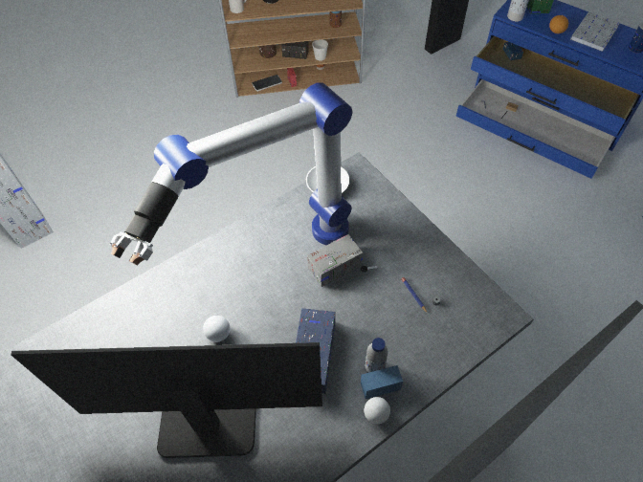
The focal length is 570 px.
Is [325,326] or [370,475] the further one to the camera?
[370,475]

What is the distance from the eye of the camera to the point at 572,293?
238.1 centimetres

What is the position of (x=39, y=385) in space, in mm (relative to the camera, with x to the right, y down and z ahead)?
(-681, 351, 1411)

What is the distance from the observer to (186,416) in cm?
123.5

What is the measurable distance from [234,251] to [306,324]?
1.113 feet

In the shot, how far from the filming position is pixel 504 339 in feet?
4.772

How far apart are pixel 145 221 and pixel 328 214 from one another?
19.85 inches

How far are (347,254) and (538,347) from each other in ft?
3.736

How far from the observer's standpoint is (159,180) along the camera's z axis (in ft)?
3.914

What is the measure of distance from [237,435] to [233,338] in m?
0.251

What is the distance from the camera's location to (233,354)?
3.385 ft

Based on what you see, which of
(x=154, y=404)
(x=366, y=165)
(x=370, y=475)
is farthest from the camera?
(x=370, y=475)

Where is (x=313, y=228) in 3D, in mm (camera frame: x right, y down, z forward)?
(-23, -37, 1620)

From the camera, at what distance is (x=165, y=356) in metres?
1.033

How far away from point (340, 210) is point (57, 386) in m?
0.772

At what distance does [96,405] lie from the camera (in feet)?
4.067

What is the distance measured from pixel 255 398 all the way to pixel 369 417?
271mm

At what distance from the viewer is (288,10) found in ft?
9.010

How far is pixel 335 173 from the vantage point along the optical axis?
1.402 m

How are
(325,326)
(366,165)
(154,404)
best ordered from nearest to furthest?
1. (154,404)
2. (325,326)
3. (366,165)

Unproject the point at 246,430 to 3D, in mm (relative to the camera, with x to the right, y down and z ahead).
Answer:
(-173, 439, 1328)

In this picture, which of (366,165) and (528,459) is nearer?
(366,165)
